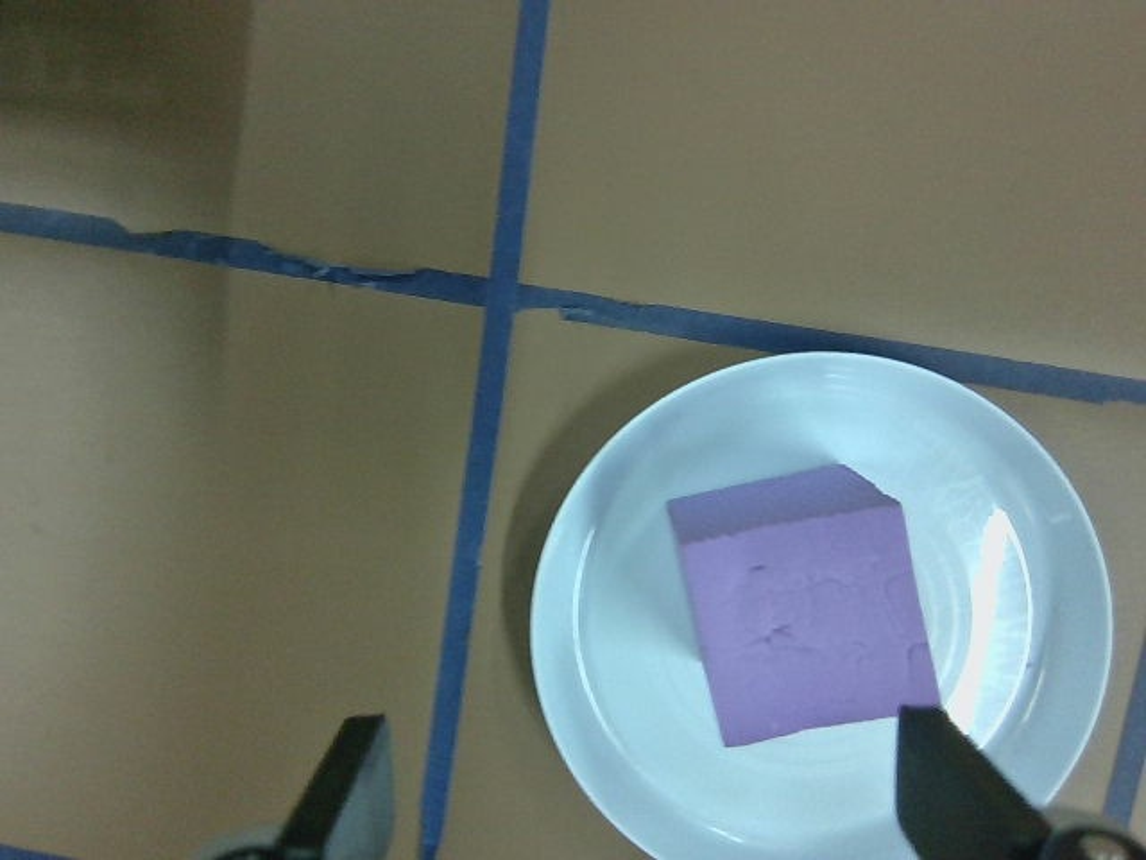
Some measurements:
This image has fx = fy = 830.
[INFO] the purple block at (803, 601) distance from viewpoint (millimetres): 233
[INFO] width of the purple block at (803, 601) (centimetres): 6
